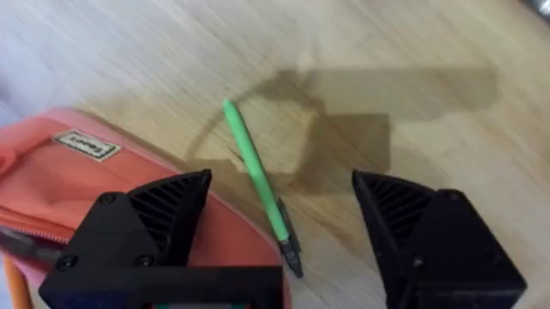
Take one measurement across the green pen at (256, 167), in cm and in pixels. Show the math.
Physical size ≈ 14.7 cm
Opposite edges: (228, 100), (301, 275)
Size in pixels = sqrt((301 - 228)^2 + (275 - 100)^2) = 190 px
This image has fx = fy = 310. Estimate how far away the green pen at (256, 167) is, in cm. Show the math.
Distance from the camera = focal length * physical size / size in pixels = 310 * 14.7 / 190 = 24.0 cm
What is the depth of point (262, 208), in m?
0.24
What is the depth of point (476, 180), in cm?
23.1
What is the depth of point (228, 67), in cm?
23.1
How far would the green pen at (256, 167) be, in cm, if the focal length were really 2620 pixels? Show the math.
Distance from the camera = focal length * physical size / size in pixels = 2620 * 14.7 / 190 = 202.7 cm
